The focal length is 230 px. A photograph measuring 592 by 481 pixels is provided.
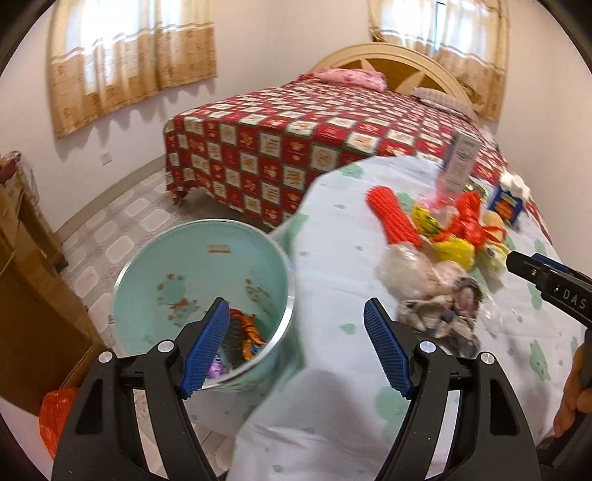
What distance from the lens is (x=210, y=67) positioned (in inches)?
60.77

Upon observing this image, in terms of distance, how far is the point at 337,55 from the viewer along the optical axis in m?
1.81

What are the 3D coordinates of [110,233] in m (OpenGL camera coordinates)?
(-1.201, 0.065, -1.118)

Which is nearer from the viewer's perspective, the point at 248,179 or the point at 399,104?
the point at 248,179

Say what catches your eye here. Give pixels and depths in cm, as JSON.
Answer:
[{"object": "bin", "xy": [200, 281], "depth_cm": 35.3}]

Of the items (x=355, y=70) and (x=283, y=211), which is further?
(x=355, y=70)

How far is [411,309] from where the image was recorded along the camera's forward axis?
0.590ft

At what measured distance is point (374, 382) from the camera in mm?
146

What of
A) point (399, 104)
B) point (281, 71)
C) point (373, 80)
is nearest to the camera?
point (399, 104)

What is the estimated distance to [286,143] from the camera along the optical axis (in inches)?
26.04

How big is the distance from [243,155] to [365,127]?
0.44 meters

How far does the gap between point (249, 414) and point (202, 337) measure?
1.101 feet

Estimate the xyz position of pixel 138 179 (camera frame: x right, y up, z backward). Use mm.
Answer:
(-1337, 540, -1545)

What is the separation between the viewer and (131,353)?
0.566 ft

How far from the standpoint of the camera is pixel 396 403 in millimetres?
130

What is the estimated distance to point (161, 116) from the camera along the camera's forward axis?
1.47m

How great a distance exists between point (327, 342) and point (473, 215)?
243mm

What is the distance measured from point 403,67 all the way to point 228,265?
246.6cm
